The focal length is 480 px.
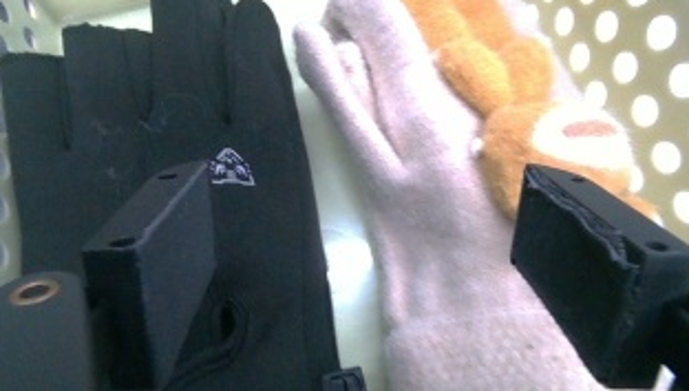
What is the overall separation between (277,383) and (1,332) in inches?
3.38

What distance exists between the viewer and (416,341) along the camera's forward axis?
136 mm

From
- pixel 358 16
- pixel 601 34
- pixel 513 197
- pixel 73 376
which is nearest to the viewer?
pixel 73 376

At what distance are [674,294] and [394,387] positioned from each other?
0.285 ft

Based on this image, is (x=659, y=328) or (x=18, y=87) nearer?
(x=659, y=328)

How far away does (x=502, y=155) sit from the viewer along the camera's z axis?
0.421 ft

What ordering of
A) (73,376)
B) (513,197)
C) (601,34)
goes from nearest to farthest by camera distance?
(73,376), (513,197), (601,34)

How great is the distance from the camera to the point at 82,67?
158mm

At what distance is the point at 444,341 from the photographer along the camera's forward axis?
0.132 metres

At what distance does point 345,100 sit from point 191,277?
89 millimetres

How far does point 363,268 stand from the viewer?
16.9 centimetres

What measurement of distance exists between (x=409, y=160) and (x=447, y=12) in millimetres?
59

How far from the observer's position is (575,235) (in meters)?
0.083

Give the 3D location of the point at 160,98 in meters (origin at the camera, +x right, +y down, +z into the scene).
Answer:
(-0.060, -0.032, 0.155)

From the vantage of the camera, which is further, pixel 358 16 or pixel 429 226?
pixel 358 16

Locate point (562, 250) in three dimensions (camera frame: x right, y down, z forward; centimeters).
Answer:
(3.9, 1.0, 8.7)

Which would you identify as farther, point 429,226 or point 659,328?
point 429,226

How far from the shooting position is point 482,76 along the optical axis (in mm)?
145

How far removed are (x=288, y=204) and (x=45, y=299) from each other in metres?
0.092

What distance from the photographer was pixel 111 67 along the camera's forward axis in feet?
0.524

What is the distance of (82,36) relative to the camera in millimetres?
163

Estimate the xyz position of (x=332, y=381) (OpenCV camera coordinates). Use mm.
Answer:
(-4, 56, 142)

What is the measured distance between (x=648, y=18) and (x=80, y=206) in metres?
0.173
